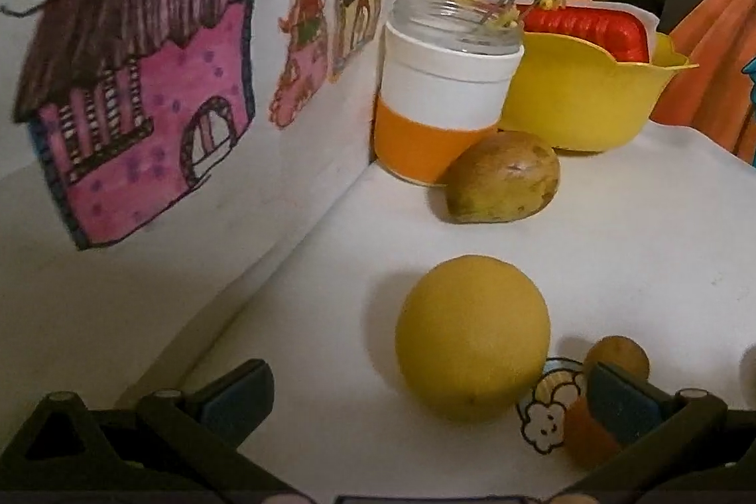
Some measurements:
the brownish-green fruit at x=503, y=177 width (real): 7 cm
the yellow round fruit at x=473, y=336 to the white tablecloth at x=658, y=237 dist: 21 cm
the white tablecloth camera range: 31 cm
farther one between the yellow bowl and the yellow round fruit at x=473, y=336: the yellow bowl
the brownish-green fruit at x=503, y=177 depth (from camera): 26 cm
